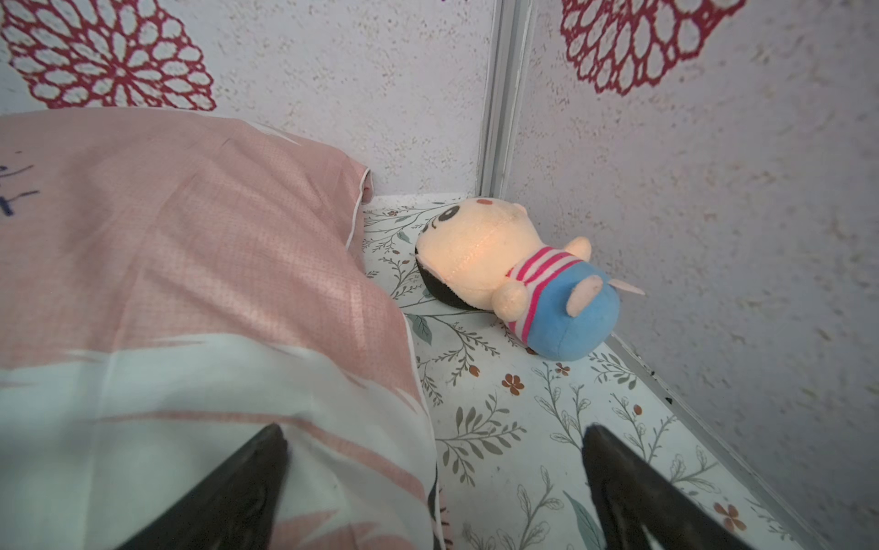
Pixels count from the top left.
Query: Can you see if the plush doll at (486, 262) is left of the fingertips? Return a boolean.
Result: false
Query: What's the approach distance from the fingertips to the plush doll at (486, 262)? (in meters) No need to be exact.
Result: 0.16
